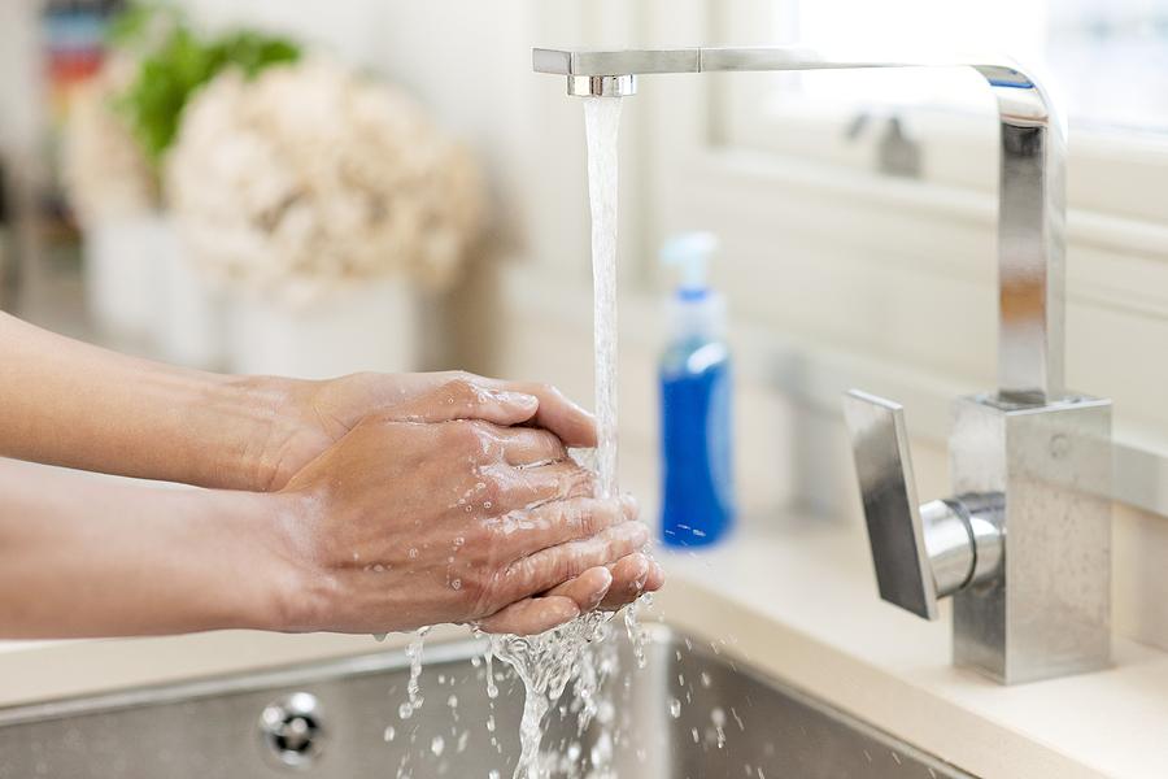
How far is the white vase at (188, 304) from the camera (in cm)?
208.8
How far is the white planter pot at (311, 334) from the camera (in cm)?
181.6
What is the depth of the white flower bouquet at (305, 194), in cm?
177.1
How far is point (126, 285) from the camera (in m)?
2.23
